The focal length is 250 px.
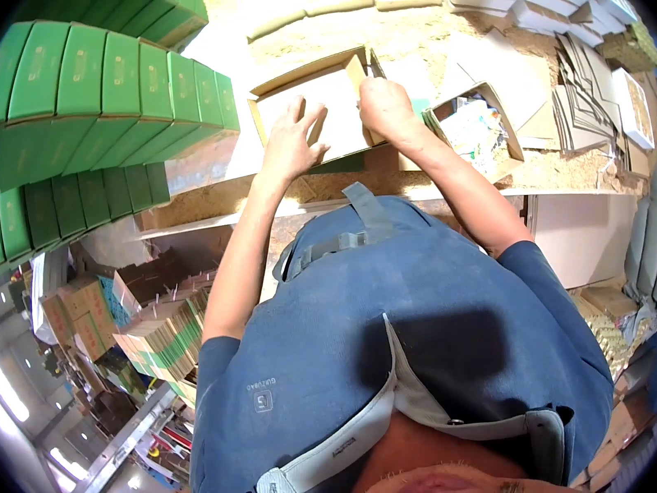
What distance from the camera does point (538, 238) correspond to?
3.362 feet

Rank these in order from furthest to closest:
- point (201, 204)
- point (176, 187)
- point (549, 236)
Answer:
1. point (549, 236)
2. point (201, 204)
3. point (176, 187)

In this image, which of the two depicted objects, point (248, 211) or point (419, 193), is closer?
point (248, 211)

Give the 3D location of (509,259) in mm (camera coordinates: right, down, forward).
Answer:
(238, 18, 271)

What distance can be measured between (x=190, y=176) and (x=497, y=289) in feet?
2.739

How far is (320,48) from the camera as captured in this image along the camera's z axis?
1.684ft

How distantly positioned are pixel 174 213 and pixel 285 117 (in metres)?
0.722

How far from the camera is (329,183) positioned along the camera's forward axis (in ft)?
2.519

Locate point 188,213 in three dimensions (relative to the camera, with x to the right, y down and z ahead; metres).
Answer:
(-0.555, -0.128, 0.882)

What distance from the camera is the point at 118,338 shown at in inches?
34.29

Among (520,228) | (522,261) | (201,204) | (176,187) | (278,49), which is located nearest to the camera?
(522,261)

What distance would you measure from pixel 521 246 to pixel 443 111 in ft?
1.328

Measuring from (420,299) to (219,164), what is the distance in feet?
2.292

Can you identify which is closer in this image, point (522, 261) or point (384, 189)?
point (522, 261)

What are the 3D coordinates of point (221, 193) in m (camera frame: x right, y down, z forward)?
(-0.398, -0.198, 0.867)

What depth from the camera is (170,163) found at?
2.312 feet

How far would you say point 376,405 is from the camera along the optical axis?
12.4 centimetres

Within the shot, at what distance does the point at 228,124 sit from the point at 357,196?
460 millimetres

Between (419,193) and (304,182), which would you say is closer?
(419,193)

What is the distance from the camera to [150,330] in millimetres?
835

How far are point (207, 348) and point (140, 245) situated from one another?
2.085m

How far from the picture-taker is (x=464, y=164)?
12.14 inches

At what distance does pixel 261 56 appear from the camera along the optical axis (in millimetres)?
546
